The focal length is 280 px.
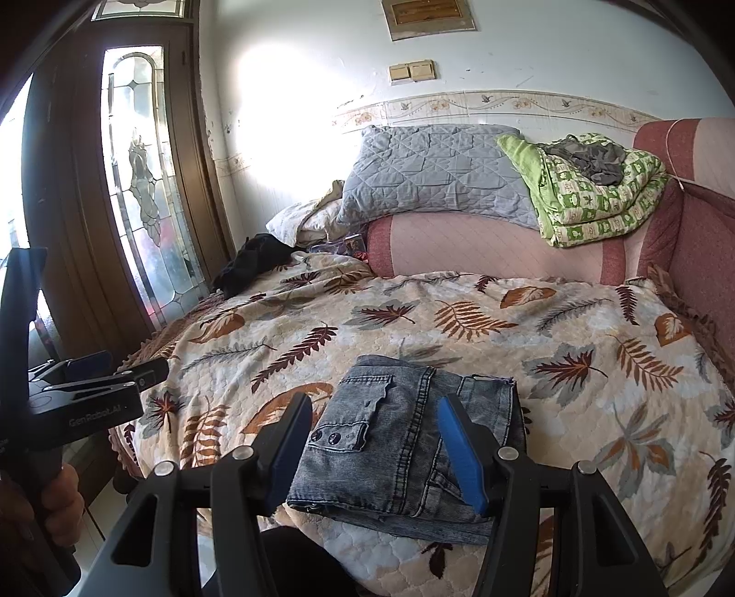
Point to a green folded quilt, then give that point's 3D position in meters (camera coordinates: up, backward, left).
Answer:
(593, 193), at (0.299, -0.448, -0.506)

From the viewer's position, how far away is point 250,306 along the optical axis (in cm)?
66.6

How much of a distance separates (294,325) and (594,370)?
1.909 feet

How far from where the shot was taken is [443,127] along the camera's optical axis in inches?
28.79

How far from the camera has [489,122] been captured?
0.725 m

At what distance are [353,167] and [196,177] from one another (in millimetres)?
865

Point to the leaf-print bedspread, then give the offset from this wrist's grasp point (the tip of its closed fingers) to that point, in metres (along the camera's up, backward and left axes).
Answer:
(574,368), offset (-0.033, -0.224, -0.313)

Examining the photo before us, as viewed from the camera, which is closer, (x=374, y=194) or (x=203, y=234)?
(x=374, y=194)

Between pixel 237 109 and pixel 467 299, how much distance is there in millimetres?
1411

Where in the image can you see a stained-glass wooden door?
(138, 184)

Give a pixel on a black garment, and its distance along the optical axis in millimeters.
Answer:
(253, 267), 885 millimeters

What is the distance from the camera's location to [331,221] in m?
0.845

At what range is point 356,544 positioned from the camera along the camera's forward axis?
0.709 feet

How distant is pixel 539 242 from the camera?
24.49 inches

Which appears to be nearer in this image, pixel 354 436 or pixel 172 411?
pixel 354 436

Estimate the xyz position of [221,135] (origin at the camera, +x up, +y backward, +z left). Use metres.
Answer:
(0.992, -1.080, 0.800)

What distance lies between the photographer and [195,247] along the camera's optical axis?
1132mm

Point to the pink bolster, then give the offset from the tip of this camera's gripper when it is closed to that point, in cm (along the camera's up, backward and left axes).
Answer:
(483,248), offset (23.8, -57.1, -29.5)

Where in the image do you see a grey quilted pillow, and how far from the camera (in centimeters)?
(437, 175), 67.3 centimeters

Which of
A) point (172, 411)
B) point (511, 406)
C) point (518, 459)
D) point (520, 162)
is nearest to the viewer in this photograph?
point (518, 459)

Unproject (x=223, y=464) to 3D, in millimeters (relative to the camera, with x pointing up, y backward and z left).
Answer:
(-44, -72, 47)

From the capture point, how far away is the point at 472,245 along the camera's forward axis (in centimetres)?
71.1

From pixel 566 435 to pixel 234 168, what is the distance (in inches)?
63.87
